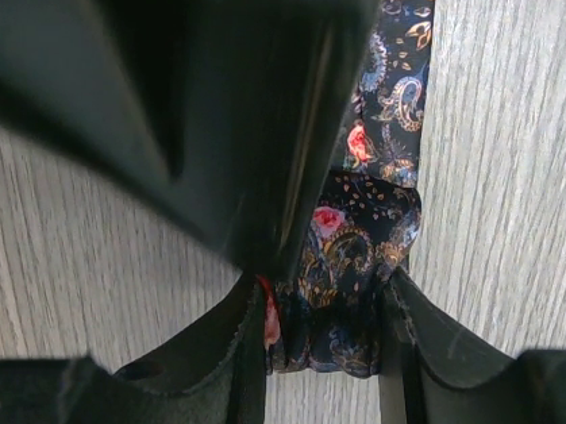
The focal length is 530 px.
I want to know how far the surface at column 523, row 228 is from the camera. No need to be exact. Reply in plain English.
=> Measured from the camera, the surface at column 523, row 228 is 15 cm away.
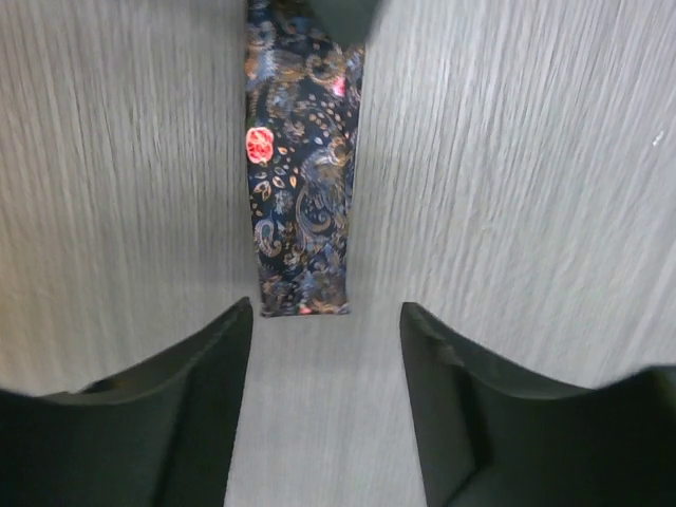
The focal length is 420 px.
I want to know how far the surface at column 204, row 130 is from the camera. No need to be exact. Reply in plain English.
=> Measured from the camera, the surface at column 204, row 130 is 15 cm away.
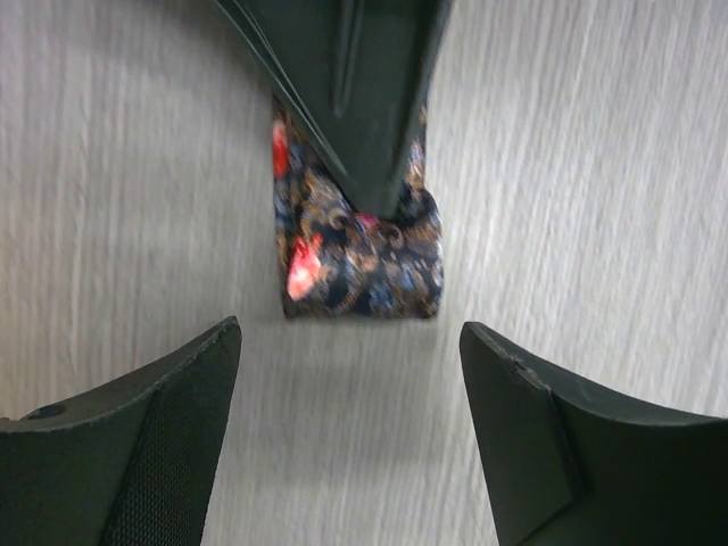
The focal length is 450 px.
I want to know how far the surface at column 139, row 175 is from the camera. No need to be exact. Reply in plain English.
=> Measured from the camera, the surface at column 139, row 175 is 15 cm away.
